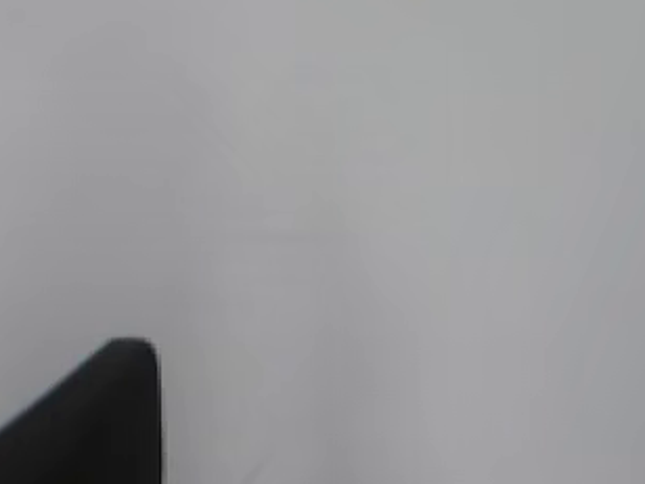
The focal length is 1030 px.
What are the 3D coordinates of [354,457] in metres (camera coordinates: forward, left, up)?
(0.358, -0.011, -0.072)

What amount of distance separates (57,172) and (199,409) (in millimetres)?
119

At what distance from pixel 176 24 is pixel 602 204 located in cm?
20.6

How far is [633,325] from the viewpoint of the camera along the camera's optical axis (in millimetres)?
385

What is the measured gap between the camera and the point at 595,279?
397 mm

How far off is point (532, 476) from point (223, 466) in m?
0.103

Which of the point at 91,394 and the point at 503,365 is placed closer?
the point at 91,394

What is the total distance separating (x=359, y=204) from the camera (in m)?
0.415

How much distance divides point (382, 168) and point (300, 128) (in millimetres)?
40

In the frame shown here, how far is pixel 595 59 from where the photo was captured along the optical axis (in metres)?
0.462

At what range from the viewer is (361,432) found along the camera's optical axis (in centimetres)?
36.2

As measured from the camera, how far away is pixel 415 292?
393mm

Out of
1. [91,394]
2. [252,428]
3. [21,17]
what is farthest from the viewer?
[21,17]

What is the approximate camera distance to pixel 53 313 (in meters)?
0.387

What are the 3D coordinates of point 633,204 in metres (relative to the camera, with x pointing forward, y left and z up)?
(0.416, -0.128, 0.015)

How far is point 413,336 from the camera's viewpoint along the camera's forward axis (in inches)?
15.07

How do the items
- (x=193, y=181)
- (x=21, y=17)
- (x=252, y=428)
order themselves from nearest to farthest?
(x=252, y=428), (x=193, y=181), (x=21, y=17)

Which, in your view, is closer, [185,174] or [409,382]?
[409,382]

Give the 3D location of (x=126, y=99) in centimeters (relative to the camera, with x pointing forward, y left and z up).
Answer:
(44.4, 8.3, 6.1)

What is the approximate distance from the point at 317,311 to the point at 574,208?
11.5 centimetres

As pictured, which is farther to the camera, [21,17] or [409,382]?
[21,17]

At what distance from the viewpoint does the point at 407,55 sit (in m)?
0.462

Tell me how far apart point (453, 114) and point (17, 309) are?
0.622 ft
